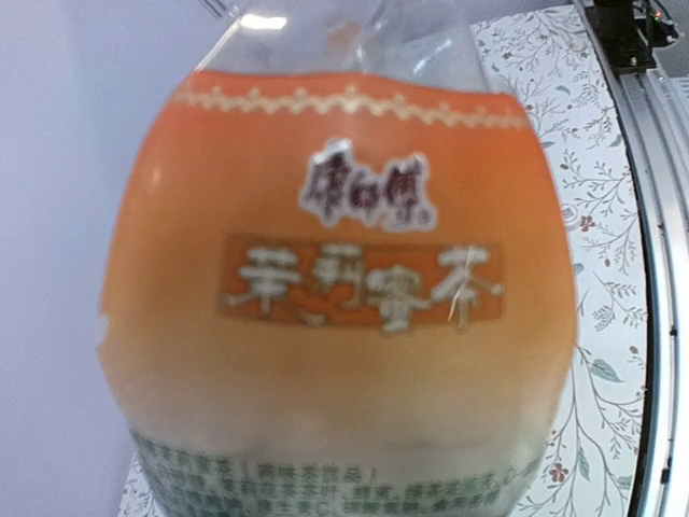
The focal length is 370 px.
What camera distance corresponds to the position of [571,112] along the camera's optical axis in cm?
37.9

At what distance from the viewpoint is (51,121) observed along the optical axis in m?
0.464

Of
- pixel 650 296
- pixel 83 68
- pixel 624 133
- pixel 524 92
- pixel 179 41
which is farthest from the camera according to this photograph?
pixel 179 41

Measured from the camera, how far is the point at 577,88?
1.272ft

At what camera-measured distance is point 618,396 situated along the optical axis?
0.227m

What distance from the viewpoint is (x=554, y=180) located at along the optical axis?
353 mm

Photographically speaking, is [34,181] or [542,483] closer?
[542,483]

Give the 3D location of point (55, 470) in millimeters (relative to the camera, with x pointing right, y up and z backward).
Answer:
(-493, -373, -423)

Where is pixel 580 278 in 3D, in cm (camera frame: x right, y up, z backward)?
(22.4, -2.3, -29.4)

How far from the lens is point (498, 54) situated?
1.658 ft

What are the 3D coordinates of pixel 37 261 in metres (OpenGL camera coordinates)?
(-0.491, -0.012, -0.453)

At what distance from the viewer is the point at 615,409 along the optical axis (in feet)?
0.734

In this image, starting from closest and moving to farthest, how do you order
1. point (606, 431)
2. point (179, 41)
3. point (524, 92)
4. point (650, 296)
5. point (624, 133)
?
point (606, 431) → point (650, 296) → point (624, 133) → point (524, 92) → point (179, 41)

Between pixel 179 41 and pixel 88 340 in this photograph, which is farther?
pixel 179 41

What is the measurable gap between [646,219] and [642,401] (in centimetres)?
17.5

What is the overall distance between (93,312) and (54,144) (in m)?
0.298

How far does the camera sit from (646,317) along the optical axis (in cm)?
24.1

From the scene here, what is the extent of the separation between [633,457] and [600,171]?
287 mm

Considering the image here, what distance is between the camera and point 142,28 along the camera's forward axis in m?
0.593

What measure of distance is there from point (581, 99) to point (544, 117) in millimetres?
62

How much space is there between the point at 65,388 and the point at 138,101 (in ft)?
1.787

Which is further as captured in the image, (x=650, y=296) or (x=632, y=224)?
(x=632, y=224)

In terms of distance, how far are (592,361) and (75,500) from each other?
31.46 inches
